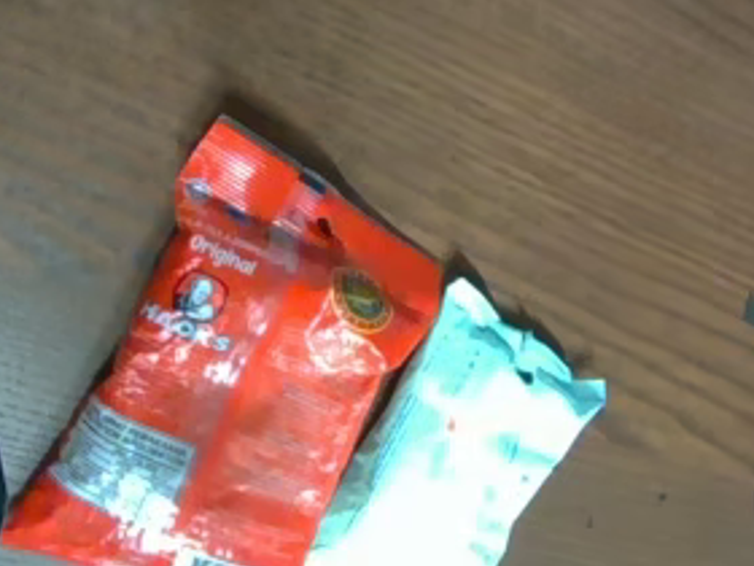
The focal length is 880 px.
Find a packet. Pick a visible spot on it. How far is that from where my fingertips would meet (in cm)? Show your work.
Where the fingertips would meet: at (365, 462), depth ≈ 9.5 cm
Packet: at (181, 491), depth ≈ 29.7 cm
Ahead = object depth − fingertip depth = 29.7 − 9.5 = 20.2 cm
Right of the fingertips ≈ -6.5 cm
Down from the fingertips ≈ 8.2 cm
Straight-line distance = √(ahead² + right² + down²) = √(20.2² + (-6.5)² + 8.2²) = 22.7 cm
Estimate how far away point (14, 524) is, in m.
0.297
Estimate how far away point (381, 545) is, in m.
0.330
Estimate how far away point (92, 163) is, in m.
0.322
